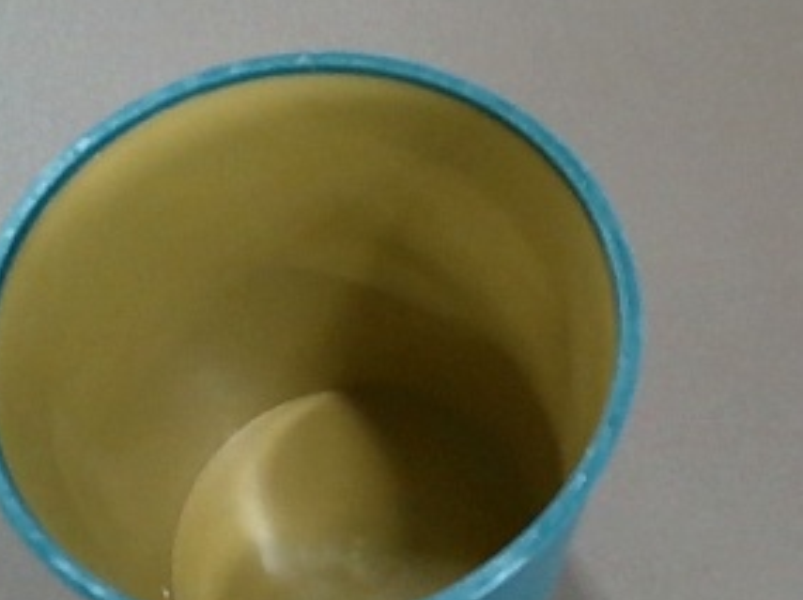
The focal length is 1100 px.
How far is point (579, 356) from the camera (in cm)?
15.5
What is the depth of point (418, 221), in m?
0.17
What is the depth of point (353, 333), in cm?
20.3
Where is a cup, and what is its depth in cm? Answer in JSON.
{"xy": [302, 342], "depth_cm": 20.4}
